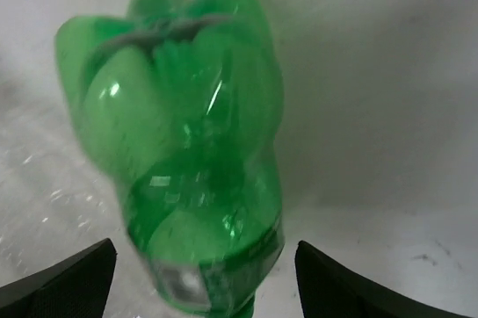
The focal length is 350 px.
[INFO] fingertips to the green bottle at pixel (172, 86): 77 millimetres
